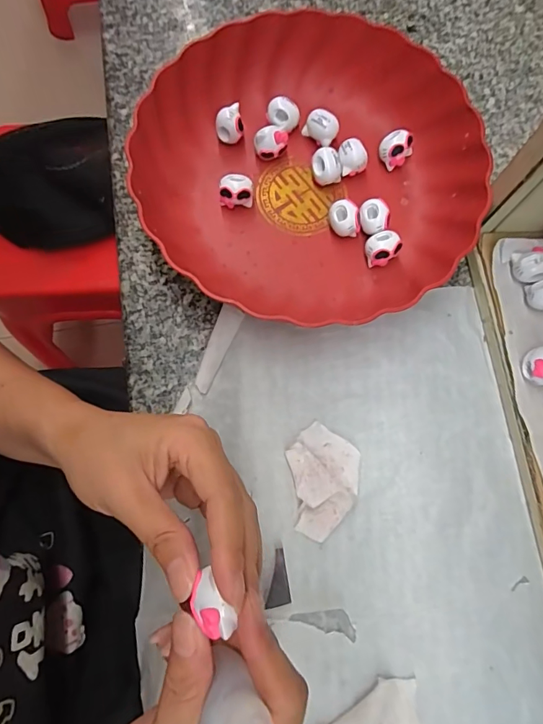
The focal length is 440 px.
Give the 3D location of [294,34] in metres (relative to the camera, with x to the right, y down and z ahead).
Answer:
(0.017, -0.251, 0.345)

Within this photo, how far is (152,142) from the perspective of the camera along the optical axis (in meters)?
0.318

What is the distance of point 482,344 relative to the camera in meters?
0.325

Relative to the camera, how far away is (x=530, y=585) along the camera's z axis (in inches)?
11.02

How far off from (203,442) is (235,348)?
0.132 m

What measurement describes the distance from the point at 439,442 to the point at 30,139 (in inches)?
22.98

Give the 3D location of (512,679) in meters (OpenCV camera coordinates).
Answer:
(0.146, 0.194, 0.266)

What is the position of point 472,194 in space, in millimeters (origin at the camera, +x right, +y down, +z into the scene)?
(140, -116, 316)

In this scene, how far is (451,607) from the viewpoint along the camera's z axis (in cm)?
27.5

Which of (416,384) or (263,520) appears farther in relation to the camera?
(416,384)

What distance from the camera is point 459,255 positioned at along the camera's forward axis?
29.0 cm

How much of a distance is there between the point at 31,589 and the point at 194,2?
0.488 m

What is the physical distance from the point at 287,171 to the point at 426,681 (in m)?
0.366

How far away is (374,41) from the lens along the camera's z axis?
0.343 m

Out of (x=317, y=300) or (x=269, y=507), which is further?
(x=317, y=300)

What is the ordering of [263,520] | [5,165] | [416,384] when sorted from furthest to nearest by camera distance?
[5,165], [416,384], [263,520]

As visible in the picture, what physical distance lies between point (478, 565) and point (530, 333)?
161 millimetres

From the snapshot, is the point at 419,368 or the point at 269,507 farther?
the point at 419,368

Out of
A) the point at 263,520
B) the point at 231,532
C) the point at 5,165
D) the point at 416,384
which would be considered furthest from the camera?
the point at 5,165

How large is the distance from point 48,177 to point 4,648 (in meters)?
0.553

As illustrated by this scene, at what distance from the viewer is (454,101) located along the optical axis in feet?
1.086

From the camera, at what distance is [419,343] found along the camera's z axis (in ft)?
1.045

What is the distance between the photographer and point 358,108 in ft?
1.221
